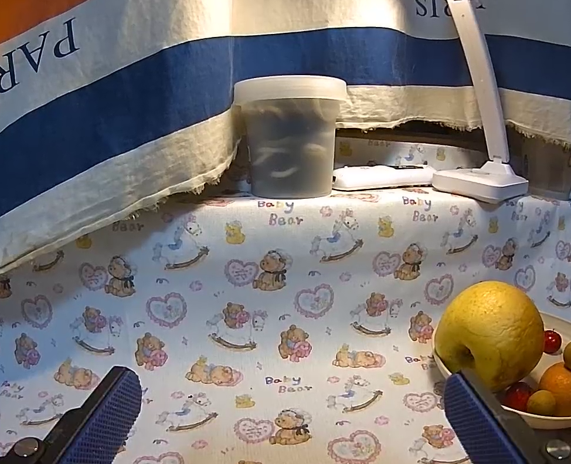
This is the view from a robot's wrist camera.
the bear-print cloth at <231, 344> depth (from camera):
0.31 m
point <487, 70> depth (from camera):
0.31 m
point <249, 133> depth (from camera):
0.31 m
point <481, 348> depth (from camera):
0.22 m
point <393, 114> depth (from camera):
0.36 m
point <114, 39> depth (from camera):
0.22 m
